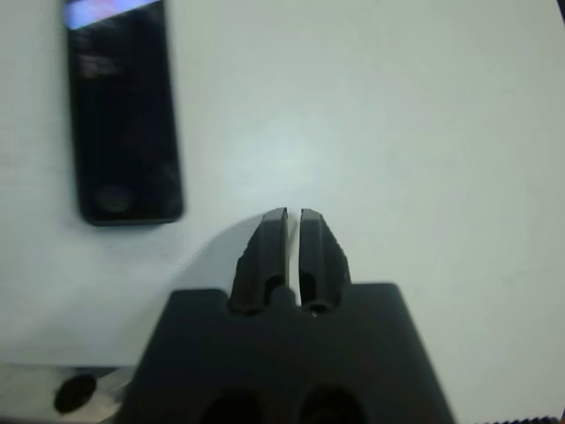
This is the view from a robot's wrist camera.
Tell me how far into the scene the surface at (490, 13) sits, measured from the camera. Answer in a sentence.
Answer:
The camera's distance to the surface at (490, 13) comes out to 0.219 metres.
How far from the camera would you say the surface at (323, 107) is? Tell me briefly.
Answer:
The surface at (323, 107) sits 0.127 metres from the camera.
Quick one: the surface at (90, 259) nearer the lens than the surface at (525, 348)? Yes or no?
Answer:
yes
Between the surface at (490, 13) and the surface at (174, 366), how far is it? Answer in a sentence.
Answer:
Taking depth into account, the surface at (174, 366) and the surface at (490, 13) are 0.334 metres apart.
